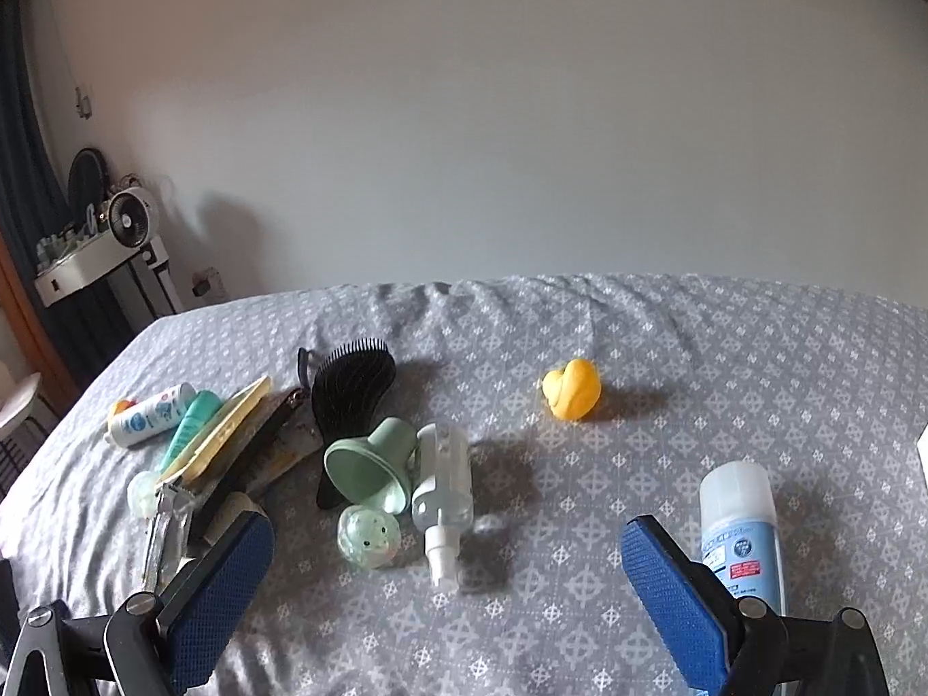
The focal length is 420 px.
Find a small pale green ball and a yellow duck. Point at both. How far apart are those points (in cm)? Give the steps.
Small pale green ball: pixel (368, 536), depth ≈ 22.6 cm
Yellow duck: pixel (571, 389), depth ≈ 27.2 cm
Offset in the image plane ≈ 15.3 cm
Depth offset = 27.2 − 22.6 = 4.6 cm
Distance = √(offset in the image plane² + depth offset²) = √(15.3² + 4.6²) = 16.0 cm
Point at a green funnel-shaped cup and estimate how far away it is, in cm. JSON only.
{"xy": [370, 471], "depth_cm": 26.1}
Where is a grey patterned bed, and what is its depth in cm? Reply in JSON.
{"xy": [680, 357], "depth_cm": 31.1}
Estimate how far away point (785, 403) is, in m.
0.245
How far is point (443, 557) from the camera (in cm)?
22.1
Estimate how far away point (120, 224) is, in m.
1.005
